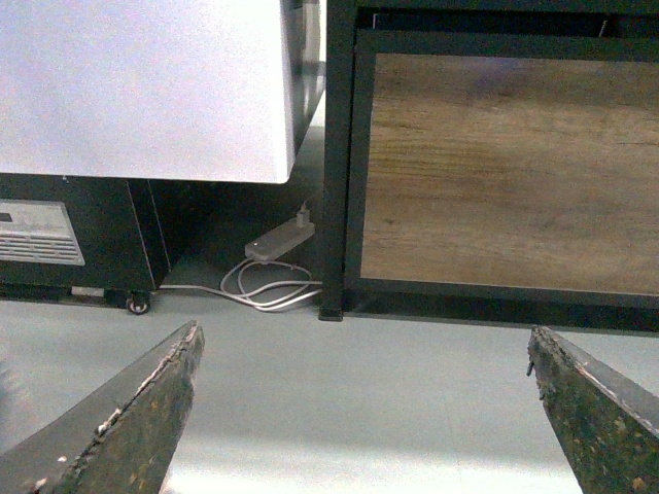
In this image, the depth of the point at (132, 428) is roughly 7.0 centimeters.
In this image, the depth of the point at (458, 81) is roughly 59.2 centimeters.
In this image, the depth of the point at (25, 219) is roughly 78.0 centimeters.
In this image, the depth of the point at (610, 97) is roughly 58.7 centimeters.
In this image, the depth of the point at (337, 55) is roughly 58.0 centimeters.
